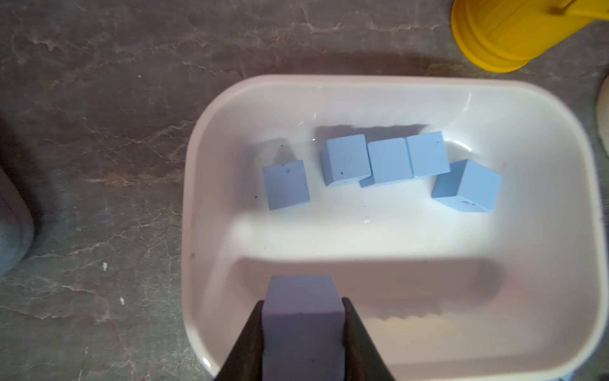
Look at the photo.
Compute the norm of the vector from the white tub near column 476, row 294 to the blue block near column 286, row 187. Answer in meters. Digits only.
0.182
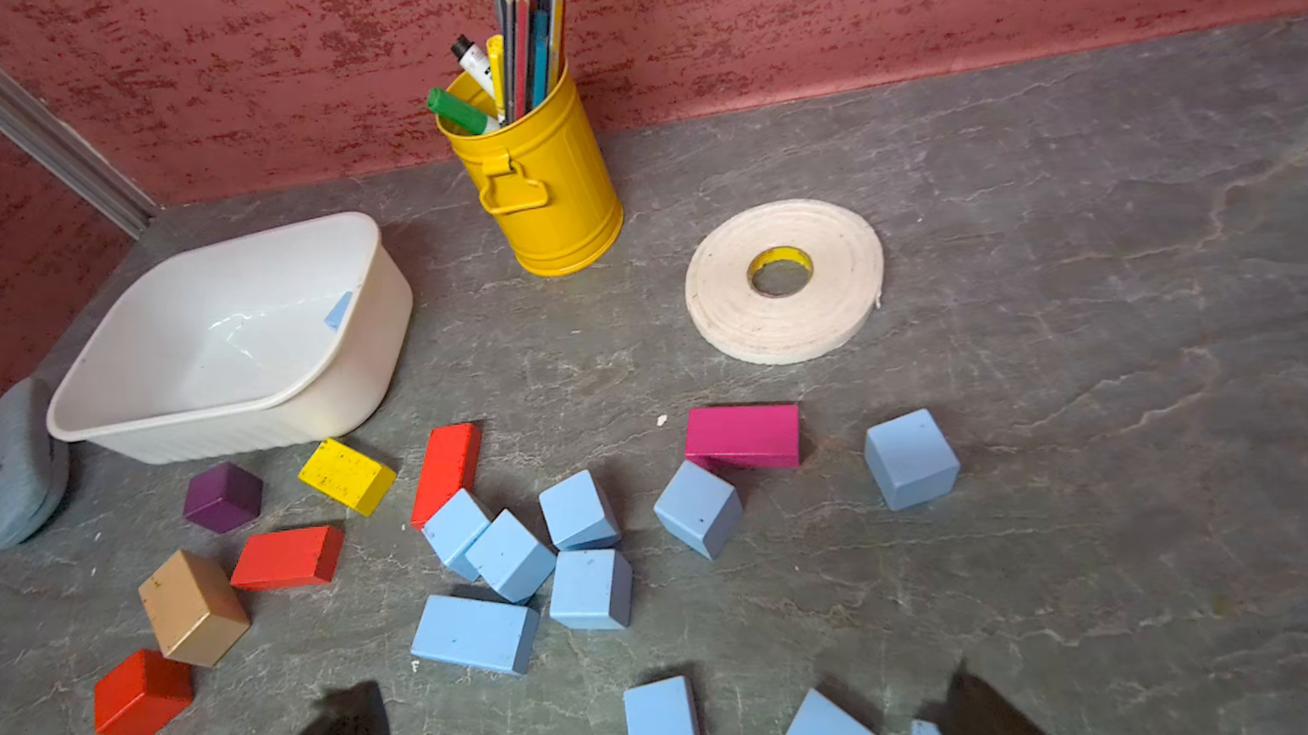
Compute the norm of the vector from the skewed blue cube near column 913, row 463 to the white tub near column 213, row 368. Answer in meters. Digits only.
0.545
